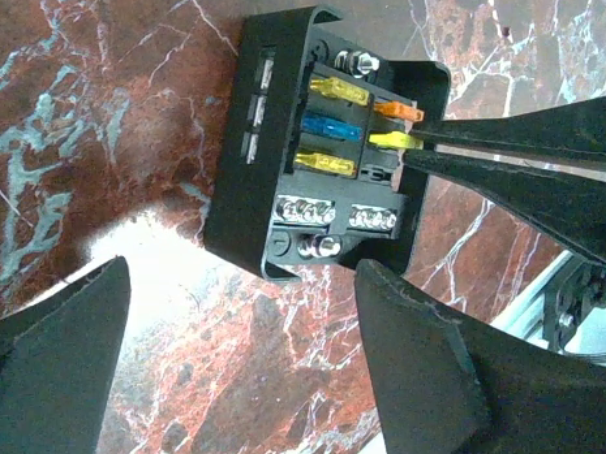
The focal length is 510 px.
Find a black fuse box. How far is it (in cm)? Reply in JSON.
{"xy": [308, 194], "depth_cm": 17.5}
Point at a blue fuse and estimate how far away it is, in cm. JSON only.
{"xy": [316, 124], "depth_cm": 16.9}
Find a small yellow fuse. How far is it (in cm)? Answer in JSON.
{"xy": [386, 139], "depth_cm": 18.9}
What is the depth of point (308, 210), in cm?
17.5
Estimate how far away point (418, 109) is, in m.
0.21
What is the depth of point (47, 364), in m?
0.09
